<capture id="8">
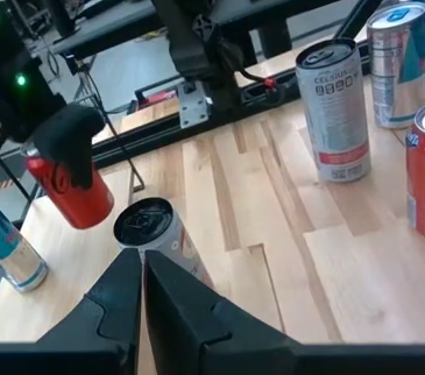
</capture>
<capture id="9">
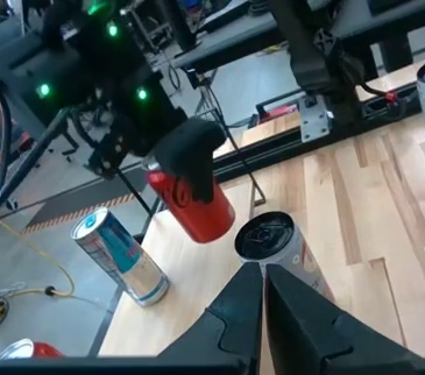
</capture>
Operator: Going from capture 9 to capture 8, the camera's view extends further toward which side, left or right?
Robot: right
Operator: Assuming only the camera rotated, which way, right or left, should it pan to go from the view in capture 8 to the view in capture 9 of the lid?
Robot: left
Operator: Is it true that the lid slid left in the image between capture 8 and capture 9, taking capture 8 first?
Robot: no
